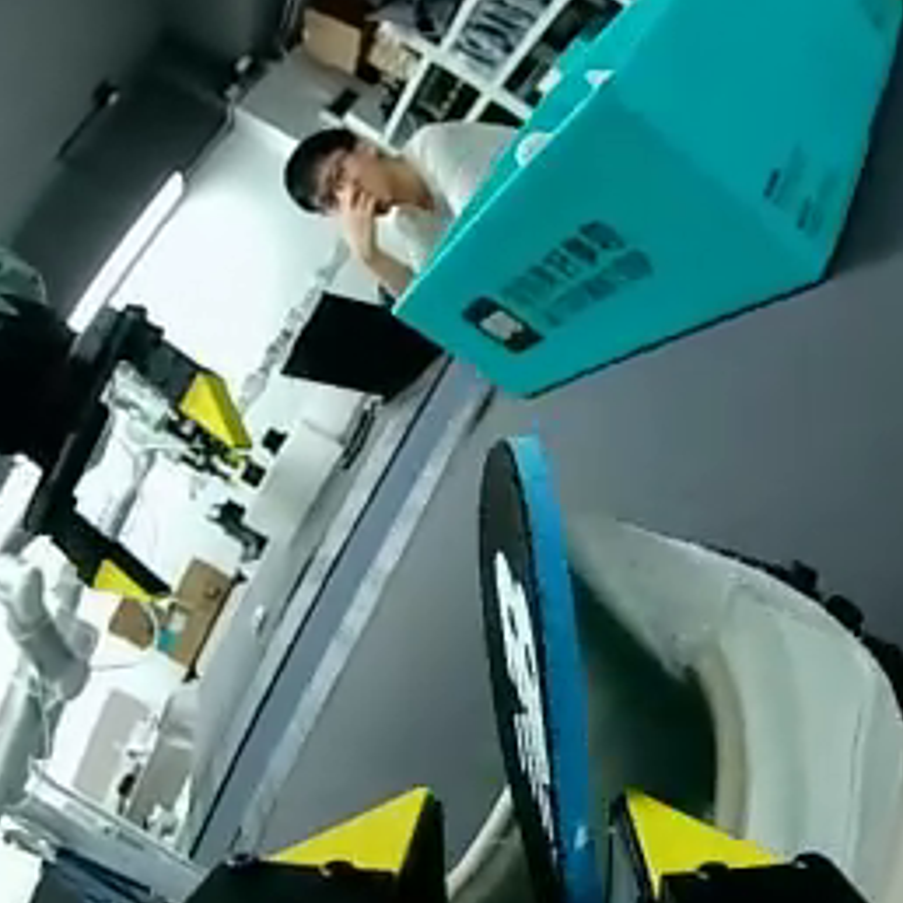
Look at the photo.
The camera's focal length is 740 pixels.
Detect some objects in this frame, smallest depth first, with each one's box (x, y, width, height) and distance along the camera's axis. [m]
1. black laptop: [284, 294, 157, 105]; 1.359 m
2. cardboard box: [301, 10, 63, 64]; 3.940 m
3. cardboard box: [108, 560, 126, 112]; 4.098 m

